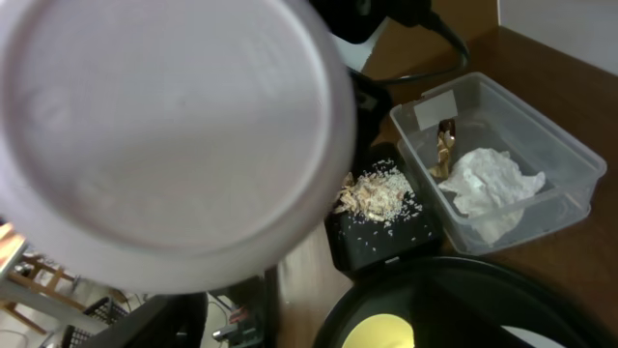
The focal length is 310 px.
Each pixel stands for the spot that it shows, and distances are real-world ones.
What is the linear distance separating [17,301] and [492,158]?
164.6 cm

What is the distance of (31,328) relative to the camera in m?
1.963

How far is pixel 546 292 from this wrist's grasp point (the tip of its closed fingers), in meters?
0.426

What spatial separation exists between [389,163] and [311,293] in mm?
316

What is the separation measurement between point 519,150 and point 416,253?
268 millimetres

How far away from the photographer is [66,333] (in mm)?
1717

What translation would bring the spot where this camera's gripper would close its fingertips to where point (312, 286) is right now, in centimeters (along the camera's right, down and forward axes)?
(1.1, 16.8, 46.6)

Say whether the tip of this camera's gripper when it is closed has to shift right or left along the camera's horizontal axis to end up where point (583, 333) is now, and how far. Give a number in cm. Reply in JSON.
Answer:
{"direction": "right", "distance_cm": 31.0}

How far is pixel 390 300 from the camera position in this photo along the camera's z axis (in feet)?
1.566

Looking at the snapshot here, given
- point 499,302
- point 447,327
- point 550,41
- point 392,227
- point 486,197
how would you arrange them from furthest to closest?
point 550,41 > point 392,227 > point 486,197 > point 499,302 > point 447,327

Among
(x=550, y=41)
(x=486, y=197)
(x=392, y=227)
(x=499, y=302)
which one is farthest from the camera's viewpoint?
(x=550, y=41)

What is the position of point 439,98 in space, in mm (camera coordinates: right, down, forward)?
(269, -151, 630)

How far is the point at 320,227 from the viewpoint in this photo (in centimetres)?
64.8

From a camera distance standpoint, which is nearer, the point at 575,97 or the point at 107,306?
the point at 575,97

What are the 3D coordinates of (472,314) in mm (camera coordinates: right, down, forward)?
(37, 31, 68)

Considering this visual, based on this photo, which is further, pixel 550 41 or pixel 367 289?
pixel 550 41

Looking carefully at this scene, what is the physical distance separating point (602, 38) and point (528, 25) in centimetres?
20.7

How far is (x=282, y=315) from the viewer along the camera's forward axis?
1.795 feet

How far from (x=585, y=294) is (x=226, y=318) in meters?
0.535

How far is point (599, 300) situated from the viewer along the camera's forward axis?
0.373 meters

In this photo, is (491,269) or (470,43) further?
(470,43)

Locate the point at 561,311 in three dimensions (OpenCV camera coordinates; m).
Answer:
(0.303, 0.164, 0.369)

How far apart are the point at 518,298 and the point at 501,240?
0.083 meters

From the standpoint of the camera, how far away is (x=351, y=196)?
65.9 cm

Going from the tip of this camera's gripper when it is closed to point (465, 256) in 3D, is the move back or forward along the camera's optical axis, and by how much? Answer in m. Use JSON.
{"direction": "forward", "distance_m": 0.361}

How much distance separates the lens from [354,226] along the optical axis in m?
0.606

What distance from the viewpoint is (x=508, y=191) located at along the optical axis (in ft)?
1.620
